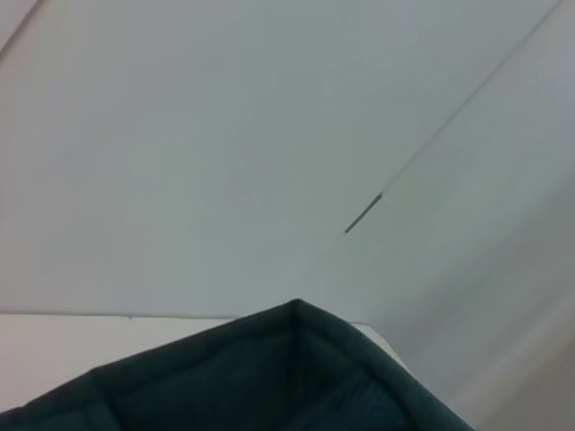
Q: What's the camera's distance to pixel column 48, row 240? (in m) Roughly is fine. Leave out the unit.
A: 0.50
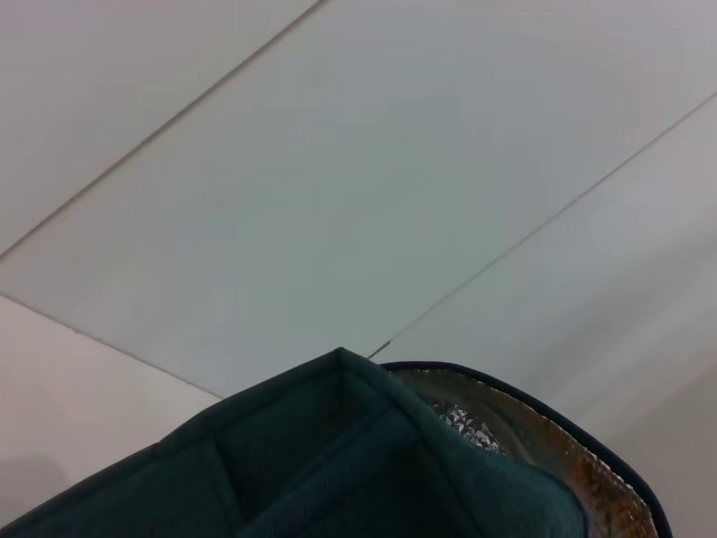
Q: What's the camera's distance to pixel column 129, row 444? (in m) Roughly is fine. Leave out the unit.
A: 0.43
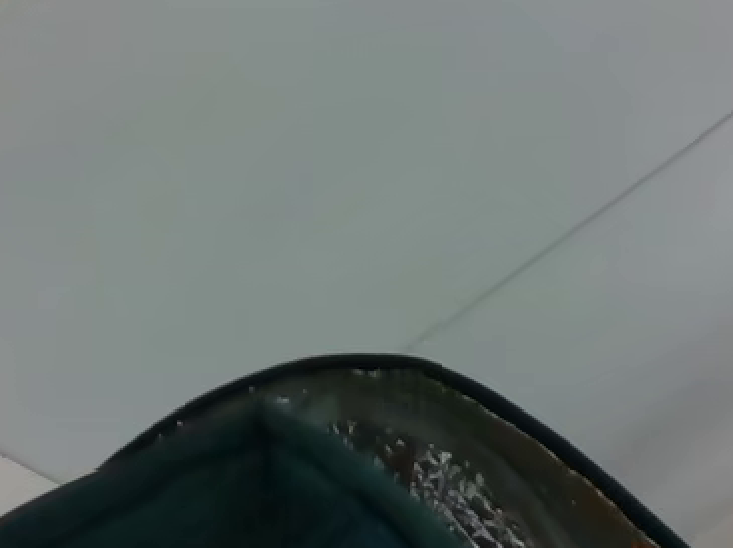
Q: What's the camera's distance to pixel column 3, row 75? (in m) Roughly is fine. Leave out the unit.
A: 0.42
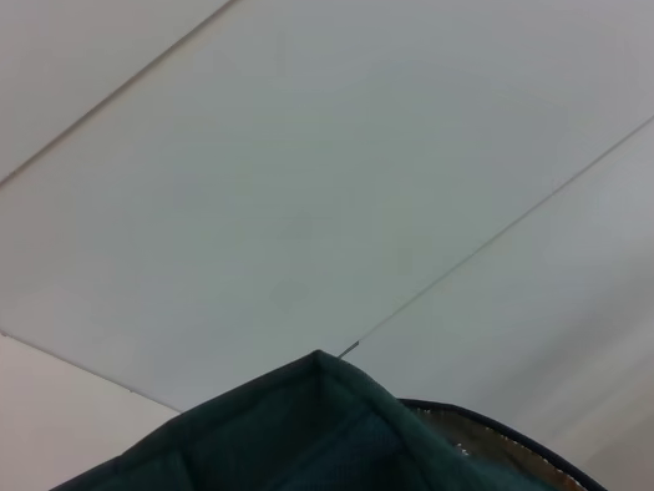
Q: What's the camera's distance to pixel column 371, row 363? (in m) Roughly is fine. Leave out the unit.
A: 0.74
